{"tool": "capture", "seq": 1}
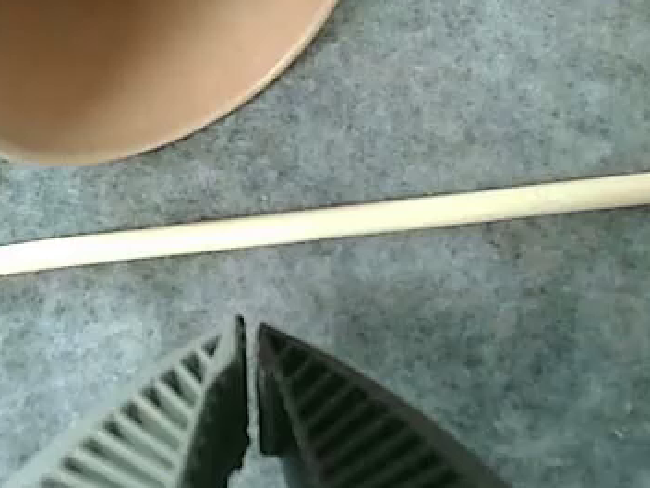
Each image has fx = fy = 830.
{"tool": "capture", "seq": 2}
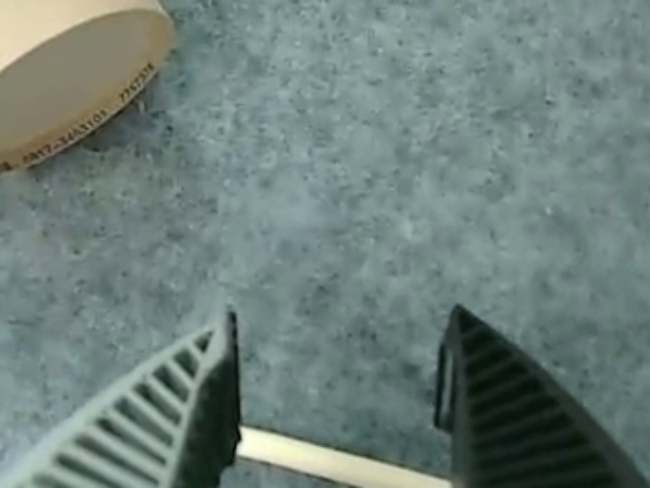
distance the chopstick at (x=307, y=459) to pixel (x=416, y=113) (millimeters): 79
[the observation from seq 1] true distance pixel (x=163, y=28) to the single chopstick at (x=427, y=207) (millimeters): 64
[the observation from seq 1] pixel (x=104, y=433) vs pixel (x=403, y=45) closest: pixel (x=104, y=433)
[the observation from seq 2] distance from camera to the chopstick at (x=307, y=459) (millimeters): 170
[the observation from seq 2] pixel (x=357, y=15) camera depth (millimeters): 194
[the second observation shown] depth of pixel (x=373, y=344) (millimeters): 178
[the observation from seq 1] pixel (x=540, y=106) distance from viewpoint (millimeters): 158
